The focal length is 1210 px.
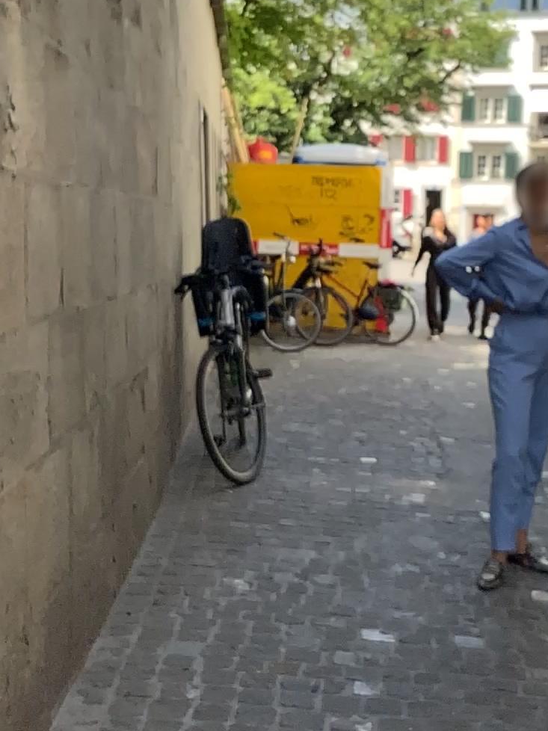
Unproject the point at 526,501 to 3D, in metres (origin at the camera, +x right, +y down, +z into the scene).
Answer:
(0.97, 0.52, 4.66)

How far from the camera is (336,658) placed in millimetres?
3648

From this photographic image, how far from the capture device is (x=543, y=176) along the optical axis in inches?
183

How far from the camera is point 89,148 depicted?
3.62m

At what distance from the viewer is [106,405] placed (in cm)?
397

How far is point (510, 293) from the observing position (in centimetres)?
450

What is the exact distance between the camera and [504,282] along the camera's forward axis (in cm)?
450

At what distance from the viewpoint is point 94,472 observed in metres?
3.81

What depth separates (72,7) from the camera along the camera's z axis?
3.42m

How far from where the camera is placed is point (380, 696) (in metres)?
3.38

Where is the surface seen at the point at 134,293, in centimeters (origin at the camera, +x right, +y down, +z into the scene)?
(-53, -27, 461)
